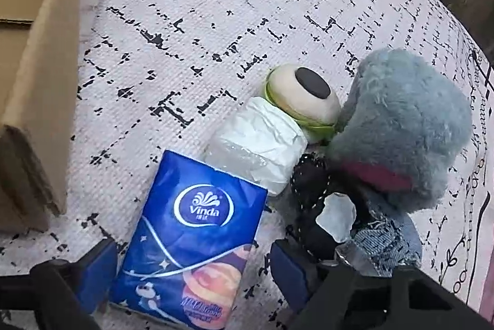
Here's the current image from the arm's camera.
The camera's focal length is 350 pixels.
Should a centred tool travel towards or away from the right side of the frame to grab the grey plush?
Towards.
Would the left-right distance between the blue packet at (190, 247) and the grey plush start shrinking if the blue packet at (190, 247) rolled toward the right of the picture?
Yes.
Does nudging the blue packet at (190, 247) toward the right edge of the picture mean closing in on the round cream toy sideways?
Yes.
